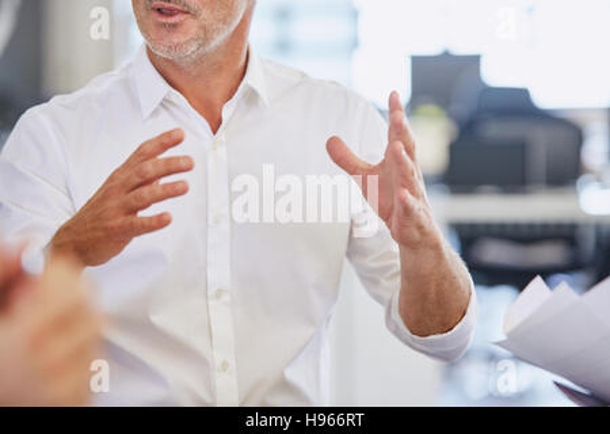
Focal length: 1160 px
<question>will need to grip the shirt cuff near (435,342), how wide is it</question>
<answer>0.3 feet</answer>
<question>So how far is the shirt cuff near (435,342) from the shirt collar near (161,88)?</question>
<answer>1.5 feet</answer>
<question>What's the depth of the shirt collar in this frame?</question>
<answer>4.5 feet</answer>
